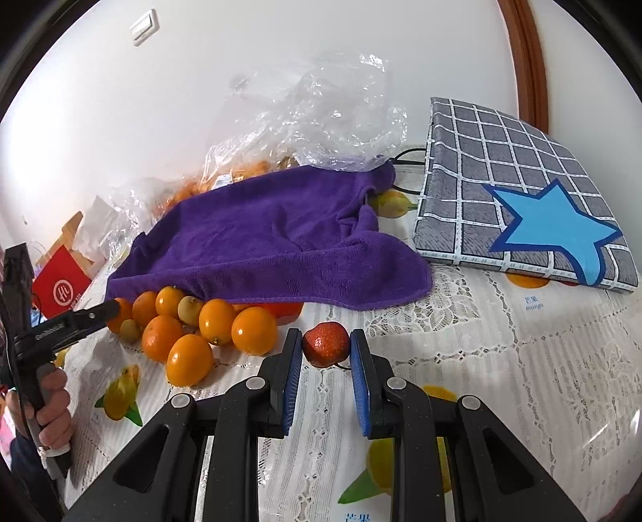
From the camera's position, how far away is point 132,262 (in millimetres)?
273

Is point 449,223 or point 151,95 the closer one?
point 449,223

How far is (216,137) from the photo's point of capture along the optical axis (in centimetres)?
42.1

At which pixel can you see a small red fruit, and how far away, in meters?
[325,348], 0.107 meters

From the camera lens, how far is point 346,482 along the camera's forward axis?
88 millimetres

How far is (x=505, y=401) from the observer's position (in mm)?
95

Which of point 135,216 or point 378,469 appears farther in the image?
point 135,216

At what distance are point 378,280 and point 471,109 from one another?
341 millimetres

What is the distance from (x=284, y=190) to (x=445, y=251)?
0.248 metres

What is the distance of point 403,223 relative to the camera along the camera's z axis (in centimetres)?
23.6

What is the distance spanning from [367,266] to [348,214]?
0.094 m

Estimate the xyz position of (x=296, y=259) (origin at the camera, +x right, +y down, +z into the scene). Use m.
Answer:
(-0.020, -0.009, 0.169)

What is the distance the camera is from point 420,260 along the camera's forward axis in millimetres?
167

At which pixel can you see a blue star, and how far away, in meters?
[522,197], 0.184 meters

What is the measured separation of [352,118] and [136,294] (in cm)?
36.3

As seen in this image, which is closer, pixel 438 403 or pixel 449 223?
pixel 438 403

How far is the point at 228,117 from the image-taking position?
38.5 centimetres

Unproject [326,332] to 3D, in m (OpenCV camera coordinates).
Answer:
(0.000, 0.028, 0.114)

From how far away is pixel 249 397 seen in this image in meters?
0.068
